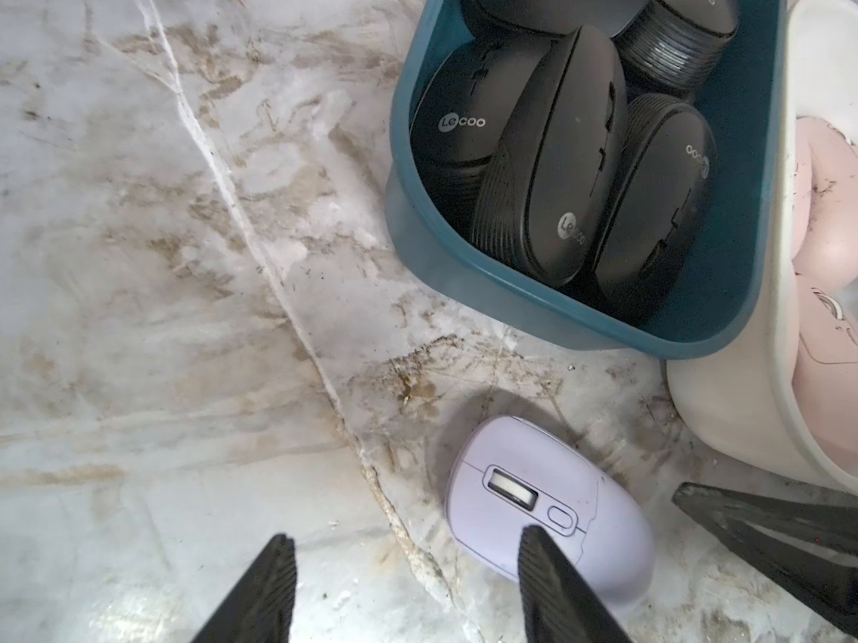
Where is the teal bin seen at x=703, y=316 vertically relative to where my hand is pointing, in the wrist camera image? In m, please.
Should be 0.013 meters up.
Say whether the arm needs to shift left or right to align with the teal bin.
right
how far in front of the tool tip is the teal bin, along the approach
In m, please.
Around 0.094 meters to go.
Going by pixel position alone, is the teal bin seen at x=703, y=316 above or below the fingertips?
The teal bin seen at x=703, y=316 appears above the fingertips in the photo.
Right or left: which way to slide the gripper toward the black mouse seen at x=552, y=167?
Right for the black mouse seen at x=552, y=167.
